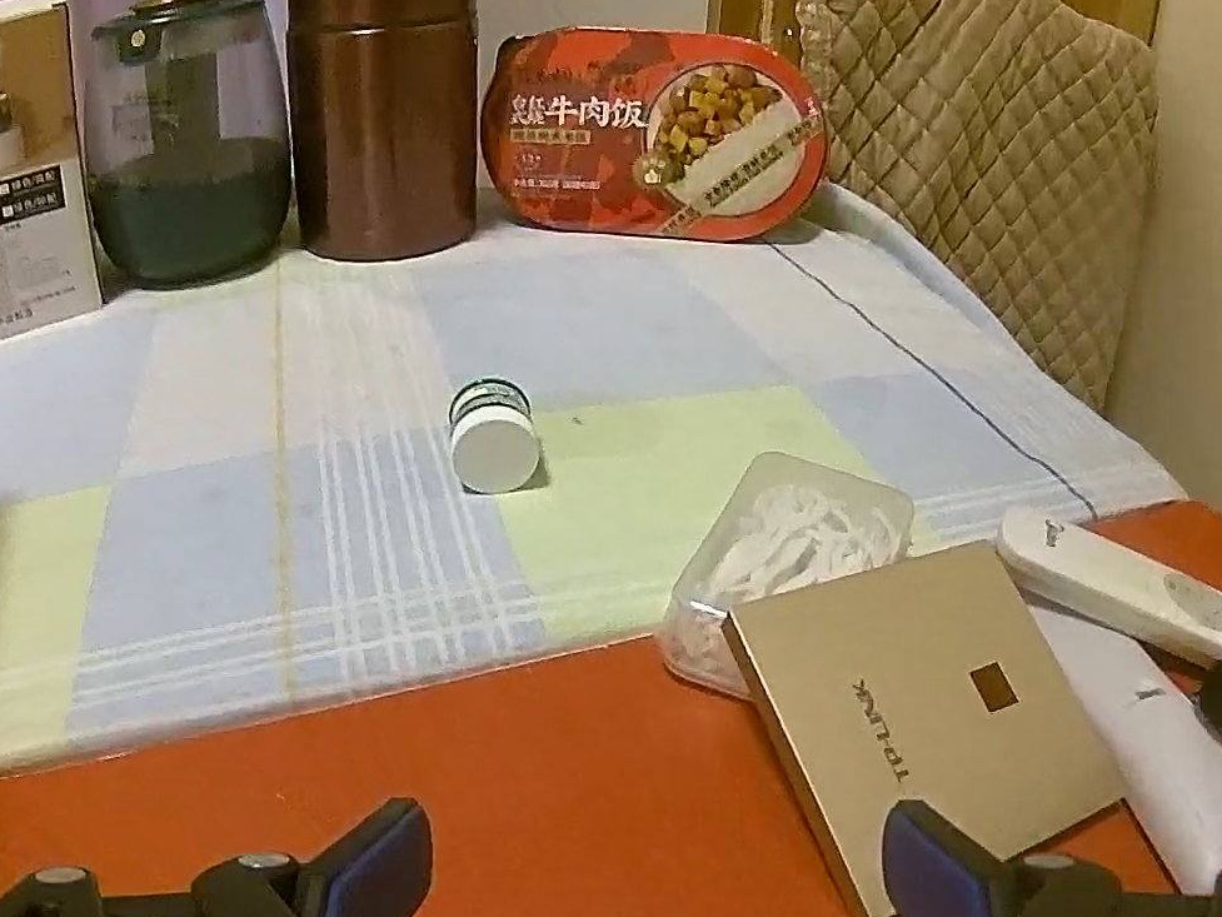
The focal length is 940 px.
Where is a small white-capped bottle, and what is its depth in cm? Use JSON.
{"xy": [494, 437], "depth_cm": 32.0}
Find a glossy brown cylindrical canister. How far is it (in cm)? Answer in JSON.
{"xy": [384, 90], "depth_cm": 45.0}
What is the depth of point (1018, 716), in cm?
23.5
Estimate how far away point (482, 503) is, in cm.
32.7
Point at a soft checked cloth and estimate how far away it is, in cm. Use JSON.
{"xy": [285, 469], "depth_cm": 33.5}
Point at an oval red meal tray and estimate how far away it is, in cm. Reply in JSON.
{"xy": [659, 134], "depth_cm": 51.9}
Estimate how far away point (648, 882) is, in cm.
21.5
